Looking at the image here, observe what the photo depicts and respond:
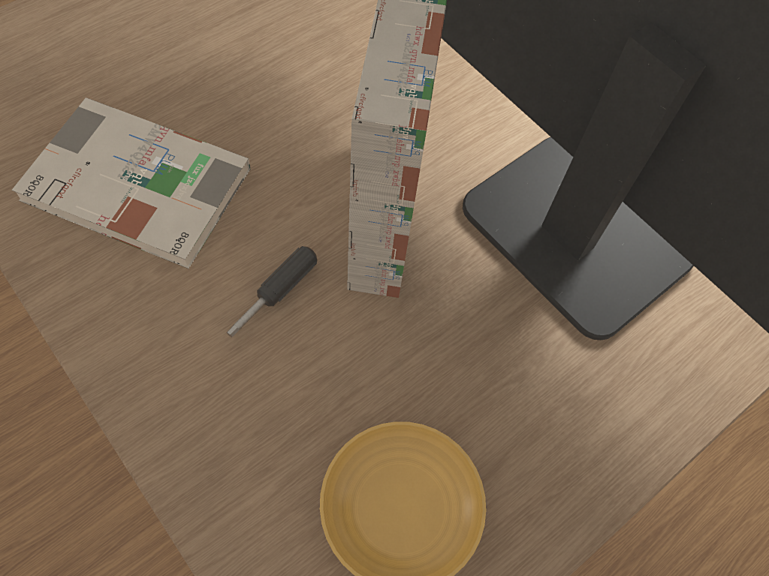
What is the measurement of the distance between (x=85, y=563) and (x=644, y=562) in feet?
3.390

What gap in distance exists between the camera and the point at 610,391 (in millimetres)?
722

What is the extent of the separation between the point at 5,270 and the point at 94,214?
10.4 cm

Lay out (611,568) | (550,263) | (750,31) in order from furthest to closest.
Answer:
(611,568), (550,263), (750,31)

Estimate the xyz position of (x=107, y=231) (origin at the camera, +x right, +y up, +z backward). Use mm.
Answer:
(-289, 59, -762)

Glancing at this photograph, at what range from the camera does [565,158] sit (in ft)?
2.750

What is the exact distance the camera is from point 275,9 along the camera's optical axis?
935mm

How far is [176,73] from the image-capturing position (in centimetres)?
87.6

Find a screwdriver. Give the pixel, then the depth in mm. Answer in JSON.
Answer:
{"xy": [279, 283], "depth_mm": 729}

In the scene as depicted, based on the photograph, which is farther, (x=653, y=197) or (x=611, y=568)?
(x=611, y=568)

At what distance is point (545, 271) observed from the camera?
768mm

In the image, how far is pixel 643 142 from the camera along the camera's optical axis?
1.984 feet

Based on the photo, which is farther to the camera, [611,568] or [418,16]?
[611,568]

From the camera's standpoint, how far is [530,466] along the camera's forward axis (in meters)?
0.682

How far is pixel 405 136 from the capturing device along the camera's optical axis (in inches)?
20.77

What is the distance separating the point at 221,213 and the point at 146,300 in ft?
0.408

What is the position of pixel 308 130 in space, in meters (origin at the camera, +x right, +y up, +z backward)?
(-0.088, 0.183, -0.849)

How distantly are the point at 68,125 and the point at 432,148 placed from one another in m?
0.406

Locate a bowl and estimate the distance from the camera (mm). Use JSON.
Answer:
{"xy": [402, 502], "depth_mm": 657}
